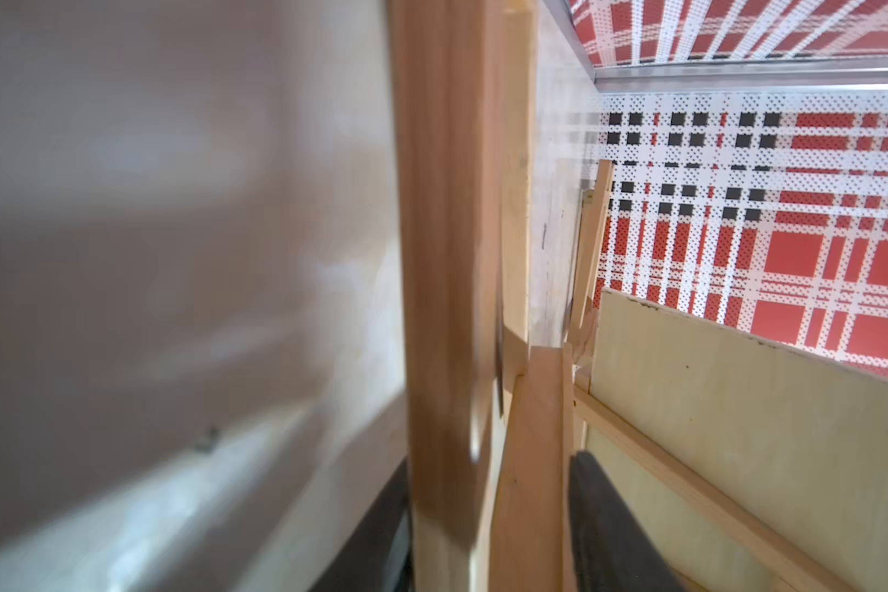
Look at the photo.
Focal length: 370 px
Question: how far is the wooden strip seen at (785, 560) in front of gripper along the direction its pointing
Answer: 79 millimeters

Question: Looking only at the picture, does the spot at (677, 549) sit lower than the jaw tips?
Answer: Yes

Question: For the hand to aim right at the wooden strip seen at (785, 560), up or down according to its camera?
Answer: Down

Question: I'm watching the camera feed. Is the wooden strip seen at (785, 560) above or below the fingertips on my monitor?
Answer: Below

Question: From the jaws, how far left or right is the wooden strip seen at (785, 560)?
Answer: 203 millimeters right

